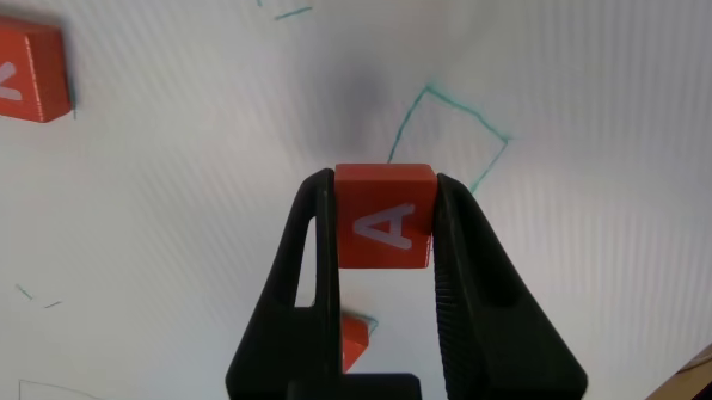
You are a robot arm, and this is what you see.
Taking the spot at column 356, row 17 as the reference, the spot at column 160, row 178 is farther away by 28 millimeters.
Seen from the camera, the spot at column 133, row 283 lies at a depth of 184 millimeters.
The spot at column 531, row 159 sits 155 millimeters from the camera.
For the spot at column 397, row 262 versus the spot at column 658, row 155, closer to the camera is the spot at column 397, row 262.
